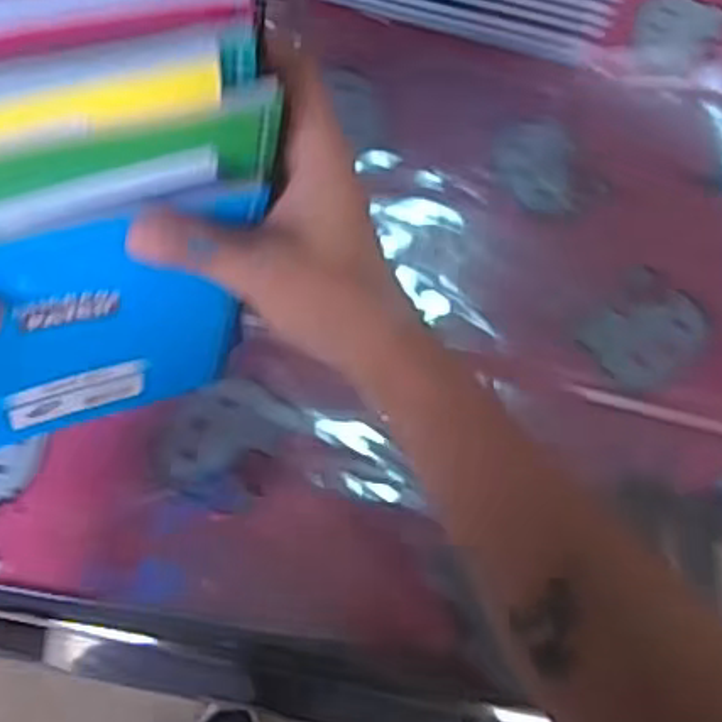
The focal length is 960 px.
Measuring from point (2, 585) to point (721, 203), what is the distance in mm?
513

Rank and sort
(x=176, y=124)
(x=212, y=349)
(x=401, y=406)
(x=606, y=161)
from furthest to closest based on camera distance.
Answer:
(x=606, y=161) → (x=212, y=349) → (x=401, y=406) → (x=176, y=124)

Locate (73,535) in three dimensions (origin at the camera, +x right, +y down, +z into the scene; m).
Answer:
(-0.177, 0.105, 0.597)

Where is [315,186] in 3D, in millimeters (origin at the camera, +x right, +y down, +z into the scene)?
(-17, -65, 349)

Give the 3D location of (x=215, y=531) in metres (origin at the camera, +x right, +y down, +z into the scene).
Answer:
(-0.095, 0.108, 0.635)

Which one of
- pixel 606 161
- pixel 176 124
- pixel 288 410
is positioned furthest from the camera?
pixel 606 161

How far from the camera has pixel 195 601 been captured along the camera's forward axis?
632mm

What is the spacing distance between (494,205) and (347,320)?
331mm

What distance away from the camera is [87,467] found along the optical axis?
59.6 centimetres

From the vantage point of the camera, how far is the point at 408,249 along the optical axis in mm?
666

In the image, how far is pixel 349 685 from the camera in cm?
61.5

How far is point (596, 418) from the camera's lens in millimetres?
625

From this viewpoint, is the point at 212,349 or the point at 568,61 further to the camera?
the point at 568,61

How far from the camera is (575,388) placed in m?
0.628

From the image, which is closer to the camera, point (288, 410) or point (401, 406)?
point (401, 406)

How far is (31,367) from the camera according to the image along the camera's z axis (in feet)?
1.389

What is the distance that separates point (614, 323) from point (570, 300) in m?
0.036

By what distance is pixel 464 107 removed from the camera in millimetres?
665

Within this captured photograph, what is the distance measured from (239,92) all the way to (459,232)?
384 mm

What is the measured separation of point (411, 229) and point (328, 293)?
1.041 ft

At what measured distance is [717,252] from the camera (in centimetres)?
66.3

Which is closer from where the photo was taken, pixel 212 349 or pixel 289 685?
pixel 212 349

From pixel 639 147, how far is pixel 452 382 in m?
0.356
